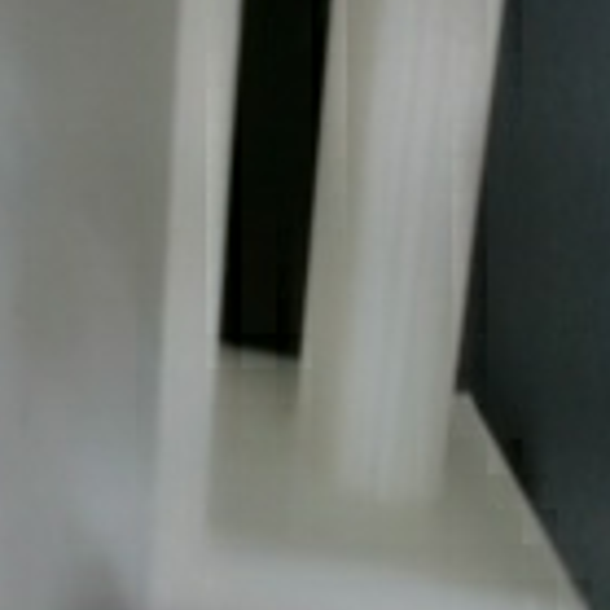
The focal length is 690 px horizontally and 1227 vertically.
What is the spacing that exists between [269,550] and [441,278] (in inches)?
0.84

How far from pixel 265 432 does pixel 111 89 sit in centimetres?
2.6

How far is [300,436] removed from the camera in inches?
2.72

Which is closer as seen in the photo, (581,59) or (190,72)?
(190,72)

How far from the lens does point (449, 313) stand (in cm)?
6.4

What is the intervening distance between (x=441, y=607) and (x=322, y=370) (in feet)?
0.058

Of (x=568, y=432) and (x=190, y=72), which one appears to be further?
(x=568, y=432)

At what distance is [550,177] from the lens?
8.0 centimetres

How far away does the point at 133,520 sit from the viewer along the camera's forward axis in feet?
0.261

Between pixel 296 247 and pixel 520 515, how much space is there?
28 mm

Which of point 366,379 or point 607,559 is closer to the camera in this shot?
point 366,379

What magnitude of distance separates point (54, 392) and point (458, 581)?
0.046 m

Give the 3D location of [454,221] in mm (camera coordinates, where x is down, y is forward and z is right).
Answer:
(-4, 62, 13)

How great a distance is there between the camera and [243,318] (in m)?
0.078

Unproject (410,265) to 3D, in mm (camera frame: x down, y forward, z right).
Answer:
(-2, 63, 10)

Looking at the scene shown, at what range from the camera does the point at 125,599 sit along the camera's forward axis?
0.081 metres

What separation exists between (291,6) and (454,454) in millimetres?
32

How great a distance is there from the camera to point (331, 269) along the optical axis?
0.065 meters

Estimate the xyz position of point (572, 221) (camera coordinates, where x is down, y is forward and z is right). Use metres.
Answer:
(-0.005, 0.081, 0.031)

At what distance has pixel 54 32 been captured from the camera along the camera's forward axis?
71 millimetres

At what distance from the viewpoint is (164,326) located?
0.251 feet
